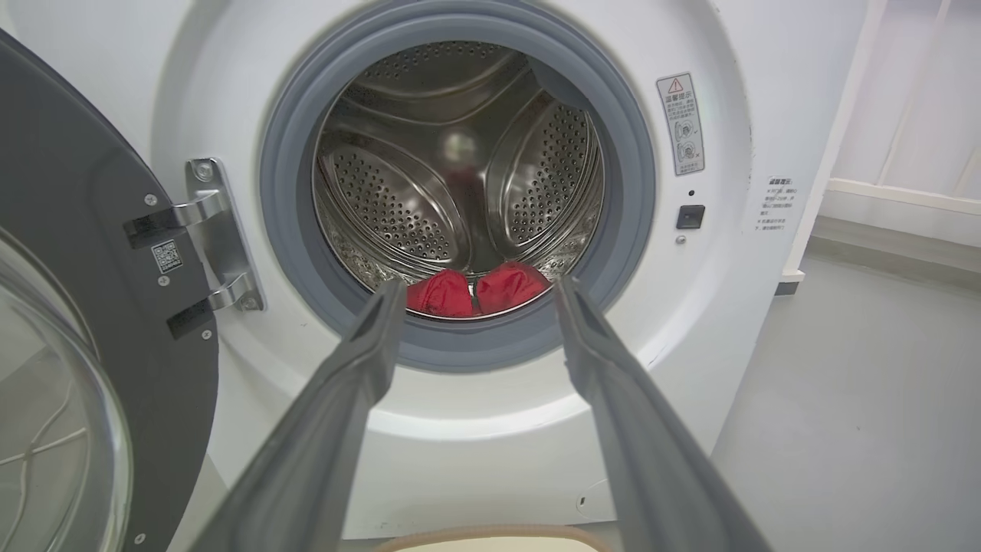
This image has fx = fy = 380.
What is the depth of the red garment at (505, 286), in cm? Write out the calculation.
Real size: about 9.7 cm
Opposite edges: (478, 300), (538, 270)
Apparent size = sqrt((538 - 478)^2 + (300 - 270)^2) = 67 px
Distance = focal length * real size / apparent size = 380 * 9.7 / 67 = 55.0 cm
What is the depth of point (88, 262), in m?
0.221
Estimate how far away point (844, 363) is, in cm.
82.9
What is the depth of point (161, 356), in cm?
26.9
